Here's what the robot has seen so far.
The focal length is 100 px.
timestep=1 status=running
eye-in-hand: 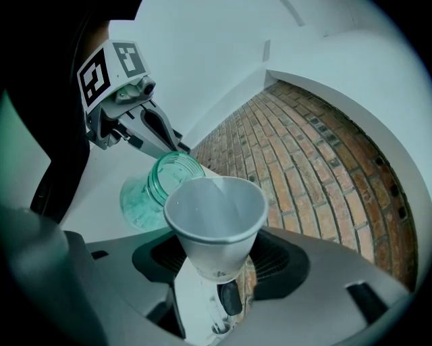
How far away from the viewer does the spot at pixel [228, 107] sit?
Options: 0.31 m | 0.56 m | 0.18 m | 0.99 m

0.99 m

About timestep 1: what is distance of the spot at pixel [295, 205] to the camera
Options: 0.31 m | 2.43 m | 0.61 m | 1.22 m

0.31 m

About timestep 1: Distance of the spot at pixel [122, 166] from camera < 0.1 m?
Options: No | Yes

No

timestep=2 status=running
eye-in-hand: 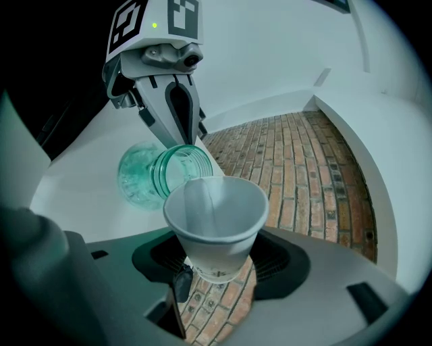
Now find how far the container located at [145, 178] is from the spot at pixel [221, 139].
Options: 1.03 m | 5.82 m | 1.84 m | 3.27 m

1.03 m

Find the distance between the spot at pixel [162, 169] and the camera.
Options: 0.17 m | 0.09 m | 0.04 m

0.09 m

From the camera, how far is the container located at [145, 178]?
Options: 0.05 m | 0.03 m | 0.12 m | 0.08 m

0.12 m

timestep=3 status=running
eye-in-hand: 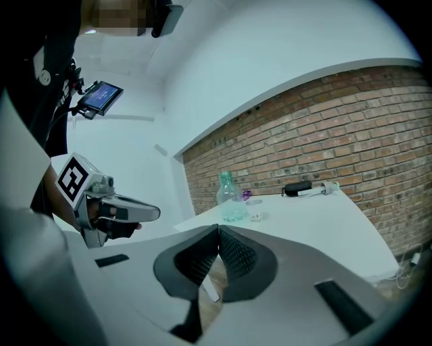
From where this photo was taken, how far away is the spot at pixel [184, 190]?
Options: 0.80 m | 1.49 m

1.49 m

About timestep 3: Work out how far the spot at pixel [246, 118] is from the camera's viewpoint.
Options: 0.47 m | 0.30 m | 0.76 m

0.76 m

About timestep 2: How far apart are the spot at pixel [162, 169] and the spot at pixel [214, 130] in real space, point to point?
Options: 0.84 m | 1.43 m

1.43 m

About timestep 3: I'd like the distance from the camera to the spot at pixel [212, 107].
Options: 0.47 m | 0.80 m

0.80 m

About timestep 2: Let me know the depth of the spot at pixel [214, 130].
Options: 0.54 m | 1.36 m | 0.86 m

1.36 m

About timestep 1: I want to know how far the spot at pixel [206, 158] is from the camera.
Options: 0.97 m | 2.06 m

0.97 m

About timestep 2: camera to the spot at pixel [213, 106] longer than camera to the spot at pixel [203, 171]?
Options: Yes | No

Yes

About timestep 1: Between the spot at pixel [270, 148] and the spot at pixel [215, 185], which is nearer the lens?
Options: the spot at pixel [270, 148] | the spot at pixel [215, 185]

the spot at pixel [215, 185]

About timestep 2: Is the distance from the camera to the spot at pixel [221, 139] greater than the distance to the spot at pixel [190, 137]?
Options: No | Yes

Yes

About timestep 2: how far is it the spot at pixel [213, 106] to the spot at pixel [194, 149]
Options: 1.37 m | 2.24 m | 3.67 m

1.37 m

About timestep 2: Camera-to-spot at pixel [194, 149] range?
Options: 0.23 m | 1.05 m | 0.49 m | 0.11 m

0.11 m

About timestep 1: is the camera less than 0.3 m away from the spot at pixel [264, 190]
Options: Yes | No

No

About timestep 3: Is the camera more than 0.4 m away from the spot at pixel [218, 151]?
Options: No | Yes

Yes

